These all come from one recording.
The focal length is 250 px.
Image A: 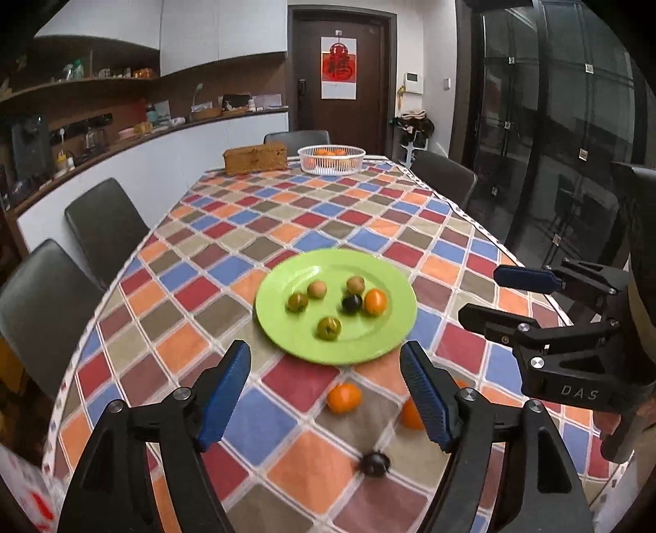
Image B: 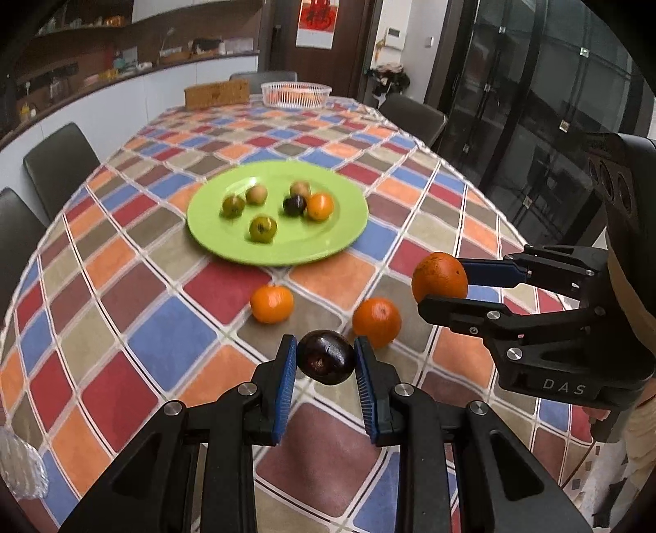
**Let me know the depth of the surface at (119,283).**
205 millimeters

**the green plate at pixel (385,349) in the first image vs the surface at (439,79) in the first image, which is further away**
The surface at (439,79) in the first image

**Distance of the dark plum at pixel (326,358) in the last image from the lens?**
109 millimeters

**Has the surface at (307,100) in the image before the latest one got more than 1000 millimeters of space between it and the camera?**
Yes

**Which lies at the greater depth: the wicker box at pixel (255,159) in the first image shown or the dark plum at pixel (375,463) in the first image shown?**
The wicker box

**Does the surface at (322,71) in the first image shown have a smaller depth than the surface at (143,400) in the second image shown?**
No

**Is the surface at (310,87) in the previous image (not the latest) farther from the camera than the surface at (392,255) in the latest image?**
Yes

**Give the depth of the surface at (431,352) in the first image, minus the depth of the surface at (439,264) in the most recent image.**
143 millimeters

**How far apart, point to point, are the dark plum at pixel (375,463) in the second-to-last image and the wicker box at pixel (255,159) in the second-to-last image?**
999 millimeters

